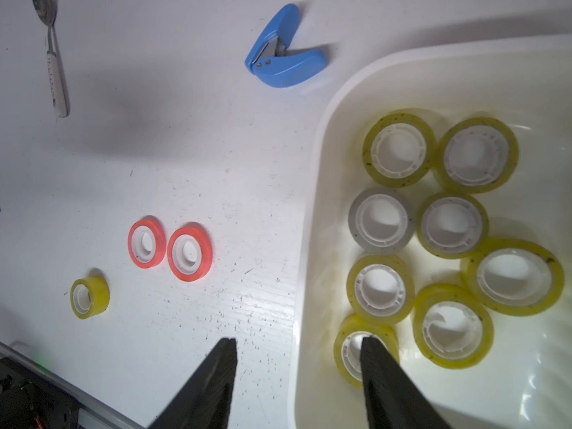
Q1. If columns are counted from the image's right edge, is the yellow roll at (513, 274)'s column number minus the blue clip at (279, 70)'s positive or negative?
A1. Negative.

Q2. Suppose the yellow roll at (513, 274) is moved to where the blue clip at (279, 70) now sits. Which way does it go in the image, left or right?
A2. Left.

